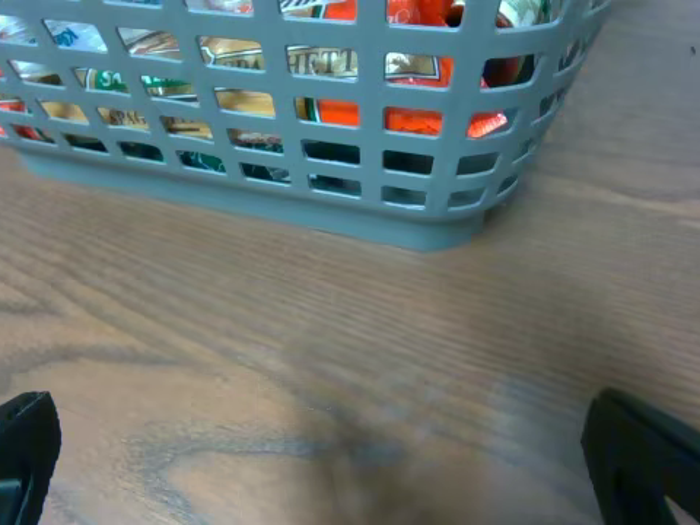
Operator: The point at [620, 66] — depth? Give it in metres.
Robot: 0.386 metres
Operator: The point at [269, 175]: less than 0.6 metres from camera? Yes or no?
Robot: yes
